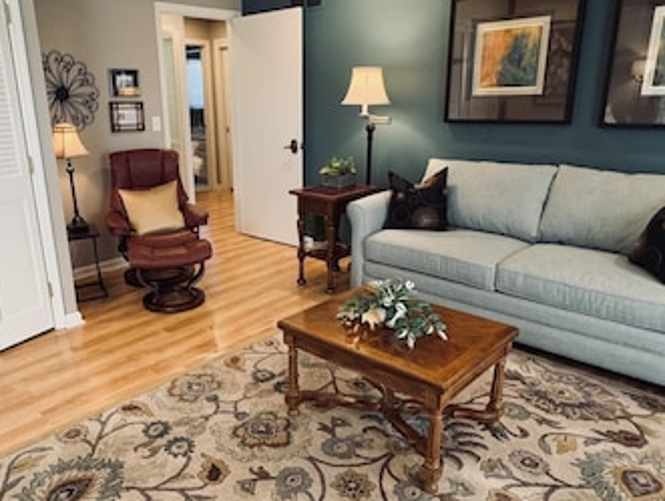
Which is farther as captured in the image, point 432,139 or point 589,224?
point 432,139

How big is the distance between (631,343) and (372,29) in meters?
2.91

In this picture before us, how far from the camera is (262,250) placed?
190 inches

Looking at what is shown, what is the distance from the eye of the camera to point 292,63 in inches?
180

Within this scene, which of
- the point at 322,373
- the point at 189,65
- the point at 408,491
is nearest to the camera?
the point at 408,491

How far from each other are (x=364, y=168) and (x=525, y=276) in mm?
1962

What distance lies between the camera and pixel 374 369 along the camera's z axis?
1.95 m

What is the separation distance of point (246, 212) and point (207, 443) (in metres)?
3.47

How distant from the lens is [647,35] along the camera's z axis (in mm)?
3120

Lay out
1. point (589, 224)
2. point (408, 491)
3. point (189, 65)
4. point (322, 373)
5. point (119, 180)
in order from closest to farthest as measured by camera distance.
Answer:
point (408, 491)
point (322, 373)
point (589, 224)
point (119, 180)
point (189, 65)

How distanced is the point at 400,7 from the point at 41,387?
11.8 feet

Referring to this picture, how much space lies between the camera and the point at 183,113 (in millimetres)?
4632

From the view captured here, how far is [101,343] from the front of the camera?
2.93 meters

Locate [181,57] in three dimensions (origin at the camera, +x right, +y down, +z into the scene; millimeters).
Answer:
(-2004, -2512, 6327)

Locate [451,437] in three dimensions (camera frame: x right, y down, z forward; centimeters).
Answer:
(47, 78, 223)

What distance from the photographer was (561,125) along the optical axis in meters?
3.50

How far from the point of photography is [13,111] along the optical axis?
2.65m

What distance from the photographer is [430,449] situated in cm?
190

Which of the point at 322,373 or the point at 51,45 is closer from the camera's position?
the point at 322,373

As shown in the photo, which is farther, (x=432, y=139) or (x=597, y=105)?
(x=432, y=139)

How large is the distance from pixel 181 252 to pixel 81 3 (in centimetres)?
215

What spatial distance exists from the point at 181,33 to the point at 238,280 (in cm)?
383

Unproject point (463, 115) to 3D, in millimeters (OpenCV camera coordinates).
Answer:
(902, -984, 3844)
